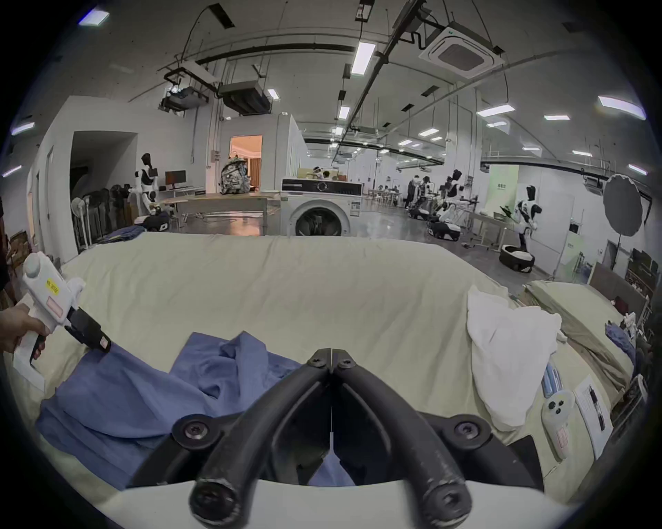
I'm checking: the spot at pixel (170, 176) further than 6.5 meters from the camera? nope
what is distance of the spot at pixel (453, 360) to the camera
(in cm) approximately 27.4 centimeters
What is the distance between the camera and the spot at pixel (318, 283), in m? approximately 0.498 meters
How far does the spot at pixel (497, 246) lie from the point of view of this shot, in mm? approximately 3808 millimeters
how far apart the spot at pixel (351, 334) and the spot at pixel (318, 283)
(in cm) approximately 19.0 centimeters
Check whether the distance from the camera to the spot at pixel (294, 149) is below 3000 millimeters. nope
